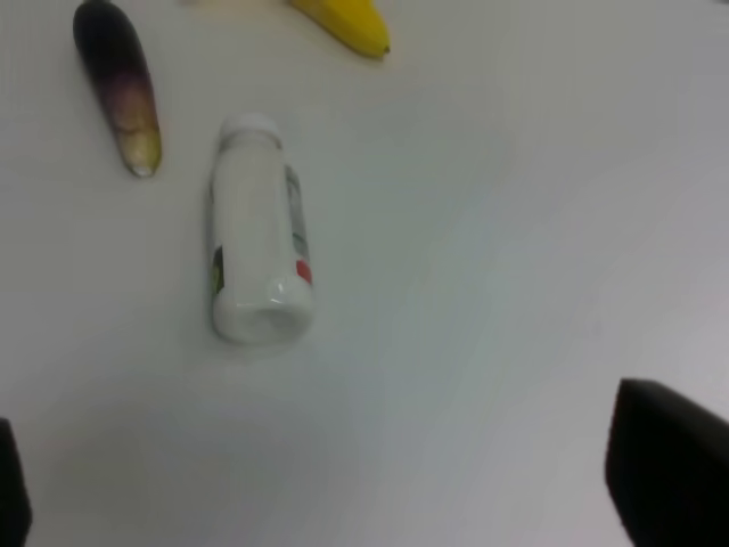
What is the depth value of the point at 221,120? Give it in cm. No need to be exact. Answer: approximately 48 cm
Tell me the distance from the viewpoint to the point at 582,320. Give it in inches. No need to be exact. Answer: approximately 16 in
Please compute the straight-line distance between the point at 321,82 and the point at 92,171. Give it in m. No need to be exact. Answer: approximately 0.17 m
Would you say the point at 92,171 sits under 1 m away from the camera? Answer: yes
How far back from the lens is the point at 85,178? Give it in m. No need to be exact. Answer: approximately 0.45 m
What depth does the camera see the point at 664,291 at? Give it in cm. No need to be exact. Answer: approximately 41 cm
